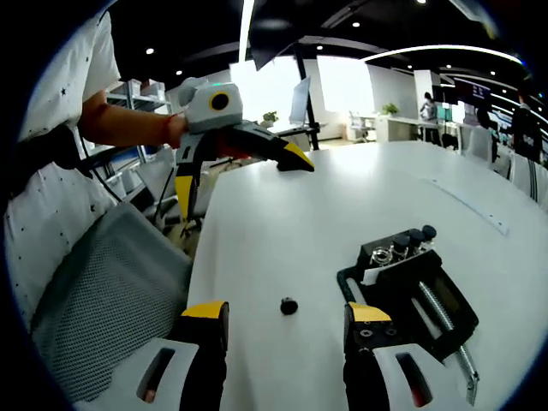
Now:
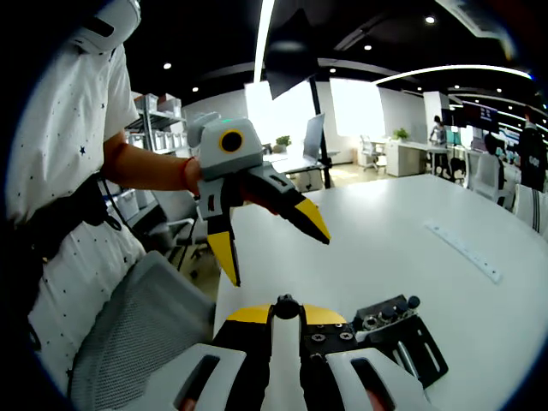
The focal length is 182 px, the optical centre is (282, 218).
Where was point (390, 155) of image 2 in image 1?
[379, 129]
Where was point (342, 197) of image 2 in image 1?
[331, 155]
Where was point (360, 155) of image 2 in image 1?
[348, 130]
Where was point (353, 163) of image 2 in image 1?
[342, 139]
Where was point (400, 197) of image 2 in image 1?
[392, 156]
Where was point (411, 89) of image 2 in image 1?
[401, 67]
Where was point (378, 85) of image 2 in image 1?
[366, 62]
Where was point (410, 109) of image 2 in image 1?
[400, 86]
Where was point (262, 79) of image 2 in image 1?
[247, 58]
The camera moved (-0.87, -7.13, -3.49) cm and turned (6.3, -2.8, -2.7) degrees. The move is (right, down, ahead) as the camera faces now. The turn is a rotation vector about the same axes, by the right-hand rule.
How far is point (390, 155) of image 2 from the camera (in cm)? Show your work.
Same point in image 1: (379, 129)
Lens distortion: too large to triangulate
Depth by eye ≈ 325.3 cm
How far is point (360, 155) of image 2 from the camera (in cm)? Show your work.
Same point in image 1: (348, 130)
Lens distortion: too large to triangulate
Depth by eye ≈ 404.4 cm
